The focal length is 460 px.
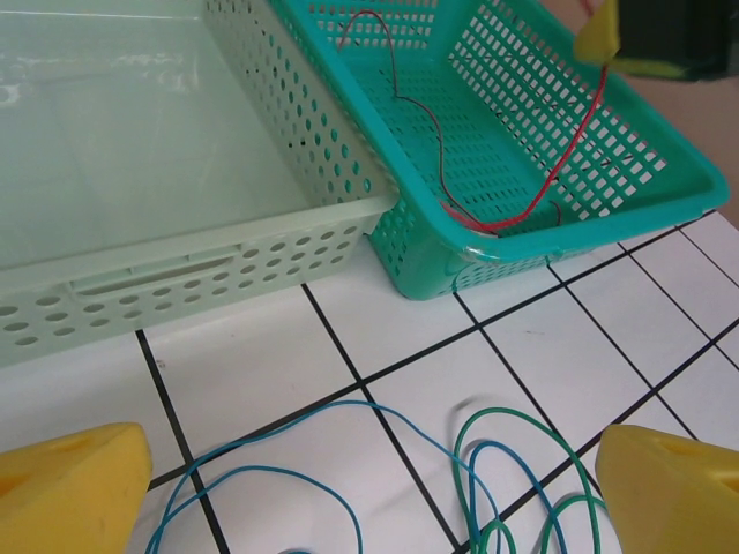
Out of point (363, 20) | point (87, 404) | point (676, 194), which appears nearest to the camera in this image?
point (87, 404)

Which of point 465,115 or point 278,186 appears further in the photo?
point 465,115

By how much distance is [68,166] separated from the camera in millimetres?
293

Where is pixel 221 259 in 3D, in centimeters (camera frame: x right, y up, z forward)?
(-7.2, 1.0, 22.4)

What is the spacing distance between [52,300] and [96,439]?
13.3 centimetres

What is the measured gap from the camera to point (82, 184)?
0.946ft

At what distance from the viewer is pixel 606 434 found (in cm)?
9.2

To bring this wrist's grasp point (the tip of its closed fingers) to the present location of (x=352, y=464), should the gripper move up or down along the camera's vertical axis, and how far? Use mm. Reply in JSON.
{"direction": "down", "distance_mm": 63}

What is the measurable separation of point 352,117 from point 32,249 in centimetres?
19.6

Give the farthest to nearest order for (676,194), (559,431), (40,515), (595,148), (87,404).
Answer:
(595,148) > (676,194) > (559,431) > (87,404) > (40,515)

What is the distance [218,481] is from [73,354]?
0.099 m

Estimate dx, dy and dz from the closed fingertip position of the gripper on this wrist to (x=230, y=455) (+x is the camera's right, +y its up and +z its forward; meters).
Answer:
(-0.069, -0.053, 0.132)

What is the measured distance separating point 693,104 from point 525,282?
15.70 inches

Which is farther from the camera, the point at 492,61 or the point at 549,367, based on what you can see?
the point at 492,61

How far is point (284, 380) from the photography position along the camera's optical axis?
0.256m

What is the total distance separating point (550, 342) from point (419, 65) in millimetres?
335

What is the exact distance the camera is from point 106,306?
21.1cm

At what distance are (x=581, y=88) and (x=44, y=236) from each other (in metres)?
0.418

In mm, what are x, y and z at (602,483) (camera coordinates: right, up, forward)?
(48, -42, 93)

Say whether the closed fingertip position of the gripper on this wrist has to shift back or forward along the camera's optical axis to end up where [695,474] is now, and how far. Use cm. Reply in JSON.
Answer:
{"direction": "back", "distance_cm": 2.4}

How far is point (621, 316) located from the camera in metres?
0.367

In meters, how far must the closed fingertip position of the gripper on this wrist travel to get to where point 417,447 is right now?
0.175

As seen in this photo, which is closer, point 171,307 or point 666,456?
point 666,456

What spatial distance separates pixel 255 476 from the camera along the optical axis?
22.4 centimetres

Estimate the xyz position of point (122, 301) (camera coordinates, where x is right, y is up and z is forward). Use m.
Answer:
(-0.115, -0.010, 0.214)

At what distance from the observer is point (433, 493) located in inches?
9.58

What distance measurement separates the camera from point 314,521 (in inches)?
8.64
